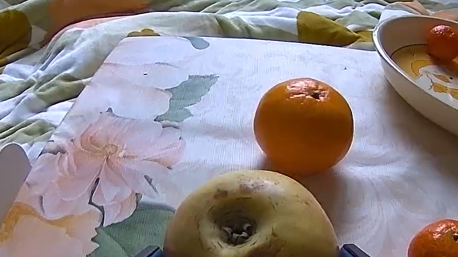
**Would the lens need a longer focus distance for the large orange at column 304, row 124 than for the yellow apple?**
yes

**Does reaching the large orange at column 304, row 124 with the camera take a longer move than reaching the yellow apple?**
yes

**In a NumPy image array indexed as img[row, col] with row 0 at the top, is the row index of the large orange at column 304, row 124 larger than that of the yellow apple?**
no

